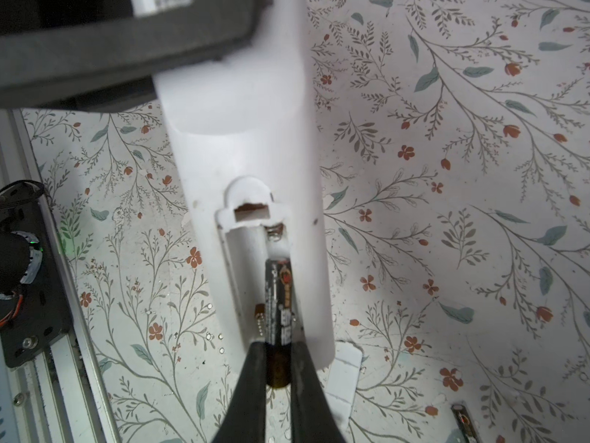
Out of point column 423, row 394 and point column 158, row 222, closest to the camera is point column 423, row 394.
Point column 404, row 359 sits 222 mm from the camera.
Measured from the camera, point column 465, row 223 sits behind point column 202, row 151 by 172 mm.
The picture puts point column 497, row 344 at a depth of 220 mm.
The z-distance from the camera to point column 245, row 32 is 60 mm.
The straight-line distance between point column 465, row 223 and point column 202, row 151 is 258 mm.
